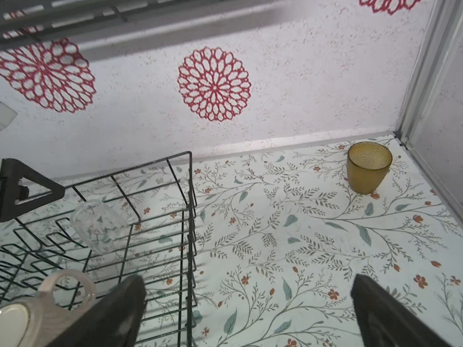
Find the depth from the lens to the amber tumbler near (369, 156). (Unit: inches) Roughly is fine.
17 inches
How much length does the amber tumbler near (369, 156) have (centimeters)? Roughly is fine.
10 centimeters
